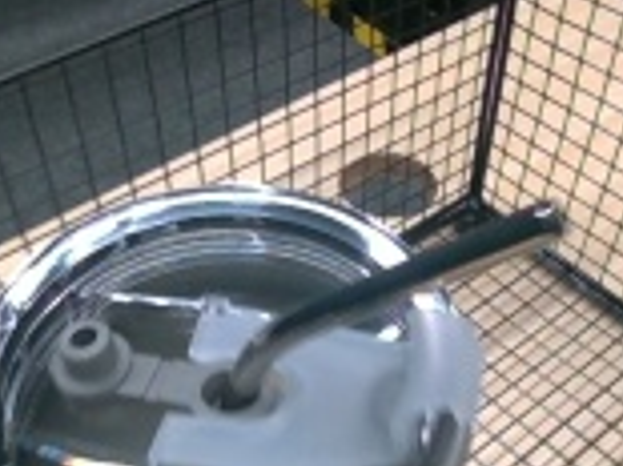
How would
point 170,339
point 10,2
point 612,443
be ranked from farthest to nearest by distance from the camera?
point 10,2 > point 612,443 > point 170,339

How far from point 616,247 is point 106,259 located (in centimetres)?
30.6

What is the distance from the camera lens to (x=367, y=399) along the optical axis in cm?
14.6

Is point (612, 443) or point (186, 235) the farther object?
point (612, 443)

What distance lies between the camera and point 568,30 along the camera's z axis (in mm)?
556

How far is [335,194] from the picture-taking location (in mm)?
442

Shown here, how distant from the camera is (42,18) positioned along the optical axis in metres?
1.795

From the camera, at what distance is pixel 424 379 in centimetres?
14.1

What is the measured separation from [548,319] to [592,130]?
0.149 meters

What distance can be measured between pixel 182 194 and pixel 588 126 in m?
0.359

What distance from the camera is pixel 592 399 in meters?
0.349

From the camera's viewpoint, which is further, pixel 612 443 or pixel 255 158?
pixel 255 158

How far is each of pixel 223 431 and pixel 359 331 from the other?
0.031 metres

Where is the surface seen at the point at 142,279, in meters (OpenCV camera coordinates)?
(-0.032, 0.009, 0.170)

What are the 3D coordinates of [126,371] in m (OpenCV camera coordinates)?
(-0.032, 0.024, 0.155)

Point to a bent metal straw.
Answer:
(399, 279)

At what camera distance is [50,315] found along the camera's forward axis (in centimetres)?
16.4

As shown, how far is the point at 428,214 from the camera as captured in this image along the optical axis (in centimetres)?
43.1
